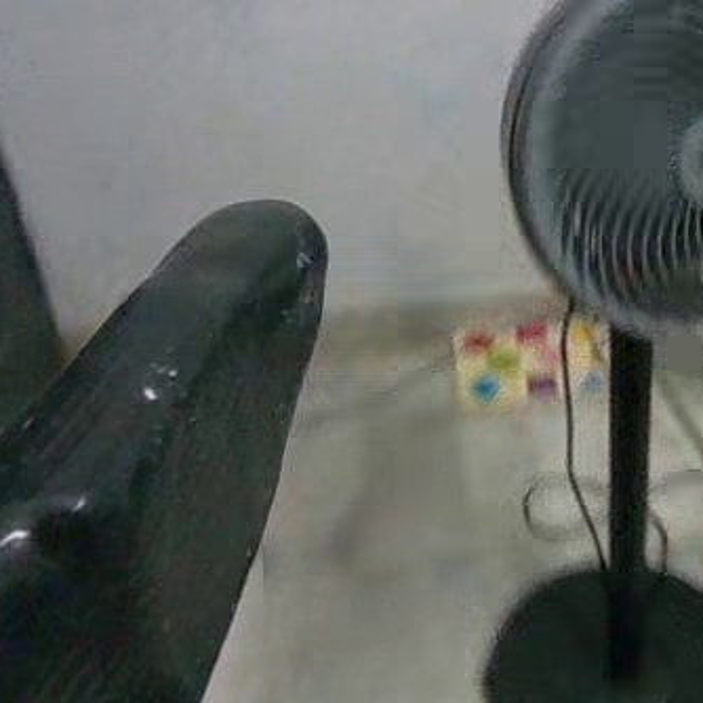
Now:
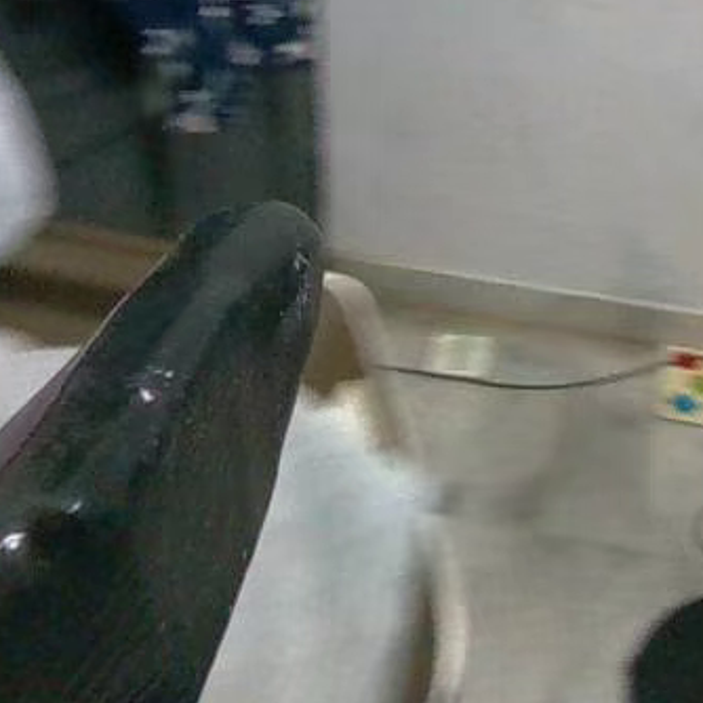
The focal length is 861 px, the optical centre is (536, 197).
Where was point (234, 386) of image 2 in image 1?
on the gripper
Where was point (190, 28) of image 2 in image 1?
out of view
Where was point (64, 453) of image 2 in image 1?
on the gripper
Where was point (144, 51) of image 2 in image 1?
out of view
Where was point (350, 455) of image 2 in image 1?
out of view
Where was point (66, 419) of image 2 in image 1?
on the gripper
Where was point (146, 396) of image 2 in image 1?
on the gripper
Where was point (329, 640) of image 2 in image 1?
out of view
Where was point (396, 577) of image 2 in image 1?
out of view
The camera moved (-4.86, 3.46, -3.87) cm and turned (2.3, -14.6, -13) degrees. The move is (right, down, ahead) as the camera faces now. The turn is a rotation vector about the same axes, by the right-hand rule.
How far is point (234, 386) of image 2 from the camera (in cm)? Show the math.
Same point in image 1: it moves with the camera, so can't triangulate
Estimated depth ≈ 7.3 cm
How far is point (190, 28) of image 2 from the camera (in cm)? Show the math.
Same point in image 1: out of view, so can't triangulate
Estimated depth ≈ 85.0 cm
